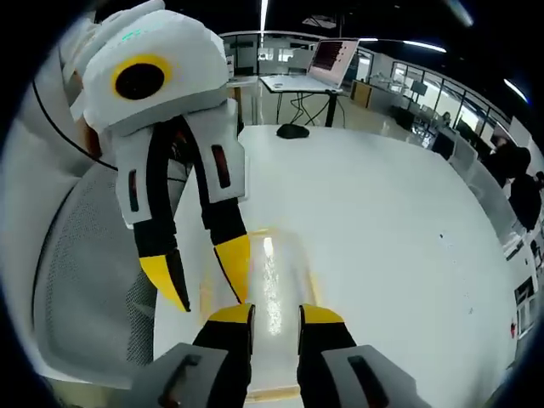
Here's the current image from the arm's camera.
the point at (x=393, y=175) distance from viewpoint (m)	0.413
estimated depth of the container at pixel (x=272, y=276) (m)	0.240
the mouse at pixel (x=293, y=130) camera distance (m)	0.496
the point at (x=384, y=99) depth value (m)	3.162
camera range to the point at (x=180, y=253) (m)	0.255
deeper of the point at (x=150, y=333) and the point at (x=424, y=220)	point at (x=424, y=220)
the point at (x=414, y=306) camera depth (m)	0.198
